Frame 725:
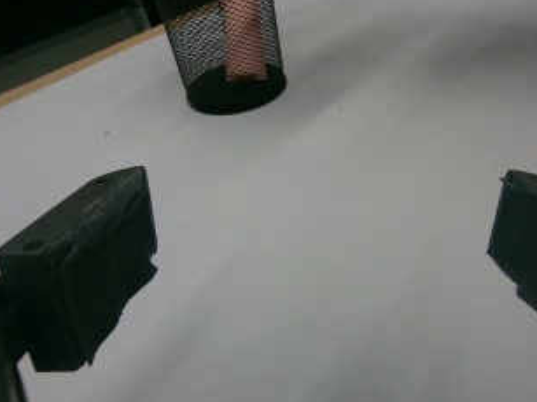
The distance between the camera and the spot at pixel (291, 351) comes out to 14.3 cm.
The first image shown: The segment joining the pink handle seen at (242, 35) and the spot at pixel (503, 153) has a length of 19.1 cm.
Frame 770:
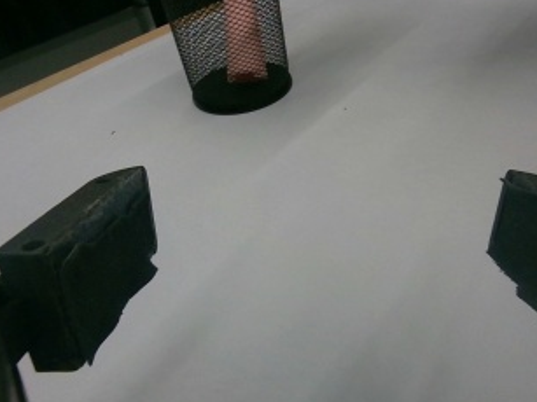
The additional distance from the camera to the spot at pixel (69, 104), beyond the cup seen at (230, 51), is 7.8 cm.
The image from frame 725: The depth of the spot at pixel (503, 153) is 20.7 cm.
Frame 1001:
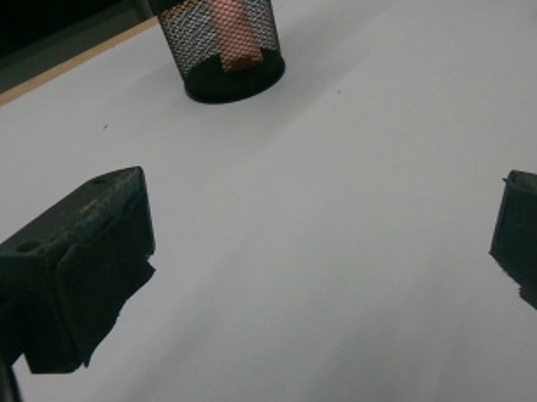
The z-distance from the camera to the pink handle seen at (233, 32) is 26.9 cm.
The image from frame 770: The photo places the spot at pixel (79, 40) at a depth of 162.8 cm.
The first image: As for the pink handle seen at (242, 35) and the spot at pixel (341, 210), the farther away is the pink handle seen at (242, 35).
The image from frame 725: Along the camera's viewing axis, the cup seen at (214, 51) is 27.4 cm out.
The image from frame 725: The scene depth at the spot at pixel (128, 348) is 15.7 cm.
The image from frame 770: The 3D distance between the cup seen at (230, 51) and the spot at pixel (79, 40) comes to 164.6 cm.
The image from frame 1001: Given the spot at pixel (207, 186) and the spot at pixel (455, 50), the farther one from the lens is the spot at pixel (455, 50).
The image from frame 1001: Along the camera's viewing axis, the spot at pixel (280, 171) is 21.4 cm out.
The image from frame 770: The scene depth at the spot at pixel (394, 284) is 15.8 cm.
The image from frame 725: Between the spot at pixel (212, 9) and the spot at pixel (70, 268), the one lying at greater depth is the spot at pixel (212, 9).
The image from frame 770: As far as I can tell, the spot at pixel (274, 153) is 24.5 cm from the camera.
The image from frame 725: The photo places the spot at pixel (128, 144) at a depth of 28.1 cm.
